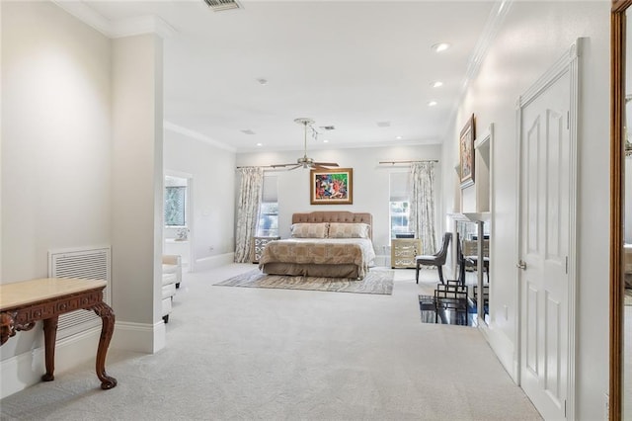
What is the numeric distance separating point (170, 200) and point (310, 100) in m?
4.63

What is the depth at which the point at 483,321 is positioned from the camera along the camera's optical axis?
364 cm

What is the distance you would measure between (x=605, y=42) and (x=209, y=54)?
3.43 meters

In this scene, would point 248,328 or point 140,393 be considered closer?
point 140,393

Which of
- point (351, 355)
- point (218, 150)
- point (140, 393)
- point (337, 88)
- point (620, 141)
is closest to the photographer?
point (620, 141)

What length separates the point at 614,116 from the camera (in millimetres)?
1334

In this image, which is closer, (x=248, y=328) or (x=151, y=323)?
(x=151, y=323)

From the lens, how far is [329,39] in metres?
3.39

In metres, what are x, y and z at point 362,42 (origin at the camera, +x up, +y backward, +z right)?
(1.66, -3.47, 0.47)

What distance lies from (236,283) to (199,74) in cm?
348

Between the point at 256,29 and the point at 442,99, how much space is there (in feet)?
10.4

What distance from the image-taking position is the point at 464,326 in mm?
3793

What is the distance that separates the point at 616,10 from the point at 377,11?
195 cm

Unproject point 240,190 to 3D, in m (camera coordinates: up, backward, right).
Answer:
(0.53, -9.12, -1.98)

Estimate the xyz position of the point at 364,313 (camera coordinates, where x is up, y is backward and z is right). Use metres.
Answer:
(-1.26, -4.28, 0.60)

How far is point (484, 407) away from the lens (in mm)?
2201

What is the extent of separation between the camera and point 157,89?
3148 mm

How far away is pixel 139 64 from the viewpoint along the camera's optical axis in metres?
3.13

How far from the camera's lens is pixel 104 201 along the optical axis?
3.15 metres

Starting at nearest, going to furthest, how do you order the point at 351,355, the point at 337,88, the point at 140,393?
the point at 140,393 < the point at 351,355 < the point at 337,88

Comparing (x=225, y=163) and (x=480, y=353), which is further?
(x=225, y=163)

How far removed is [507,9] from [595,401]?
273 centimetres

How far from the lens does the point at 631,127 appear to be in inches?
49.7
